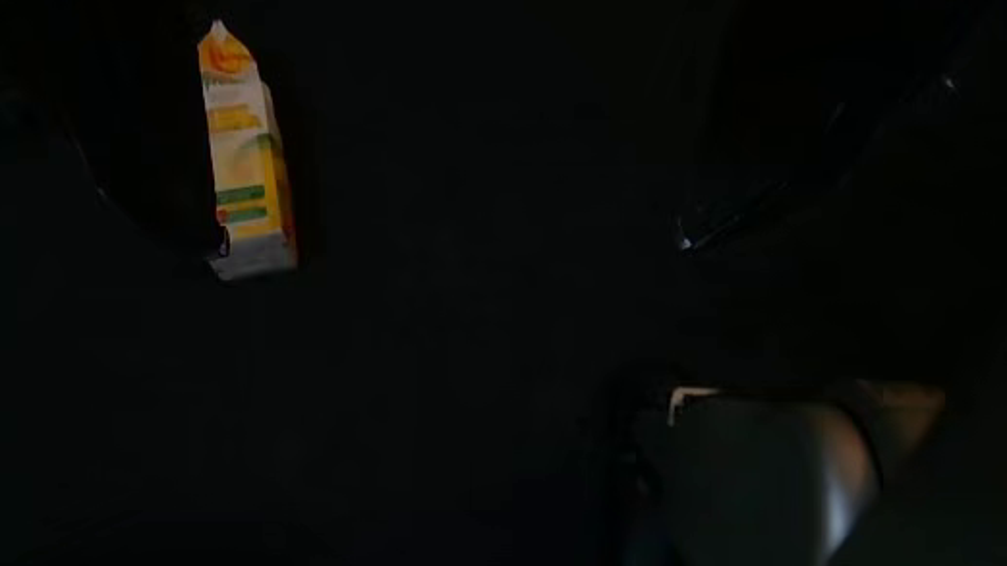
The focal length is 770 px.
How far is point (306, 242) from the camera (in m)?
0.669
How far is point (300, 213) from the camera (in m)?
0.680
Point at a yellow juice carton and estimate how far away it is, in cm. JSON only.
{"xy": [244, 143], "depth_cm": 61.8}
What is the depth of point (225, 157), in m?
0.614
